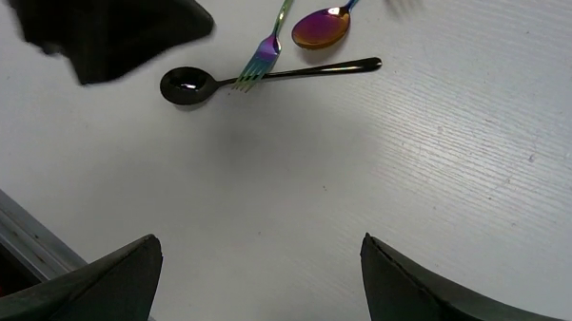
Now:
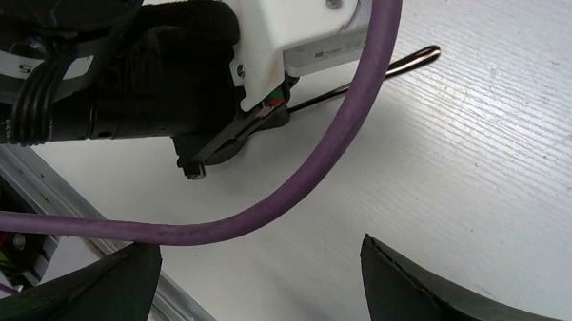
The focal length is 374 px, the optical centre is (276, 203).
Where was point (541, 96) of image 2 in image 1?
[480, 148]
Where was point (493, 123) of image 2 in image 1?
[445, 172]
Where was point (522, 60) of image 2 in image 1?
[461, 118]
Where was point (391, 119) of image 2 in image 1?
[359, 171]
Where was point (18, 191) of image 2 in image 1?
[13, 253]
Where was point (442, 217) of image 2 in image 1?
[410, 255]
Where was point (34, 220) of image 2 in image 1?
moved
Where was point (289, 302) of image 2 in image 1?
out of view
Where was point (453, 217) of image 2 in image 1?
[420, 255]
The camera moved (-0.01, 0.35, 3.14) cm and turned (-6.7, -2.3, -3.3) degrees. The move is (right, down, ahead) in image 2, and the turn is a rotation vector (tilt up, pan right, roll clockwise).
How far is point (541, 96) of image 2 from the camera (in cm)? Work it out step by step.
Match in image 1: (480, 148)
Lens distortion: small
Without the rotation = (480, 148) rotated by (6.7, 2.3, 3.3) degrees = (509, 113)
Disparity in x = 509 - 541 = -32 px
Pixels from centre = 509 - 276 = 233 px
Depth = (focal length * move right - pixels from centre * move ahead) / disparity = (374 * (-0.01) - 233 * 3.14) / (-32) = (-3.74 - 731.62) / (-32) = -735.36 / (-32) = 23.0 cm
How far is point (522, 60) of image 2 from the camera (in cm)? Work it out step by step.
Match in image 1: (461, 118)
Lens distortion: small
Without the rotation = (461, 118) rotated by (6.7, 2.3, 3.3) degrees = (493, 80)
Disparity in x = 493 - 522 = -29 px
Pixels from centre = 493 - 276 = 217 px
Depth = (focal length * move right - pixels from centre * move ahead) / disparity = (374 * (-0.01) - 217 * 3.14) / (-29) = (-3.74 - 681.38) / (-29) = -685.12 / (-29) = 23.6 cm
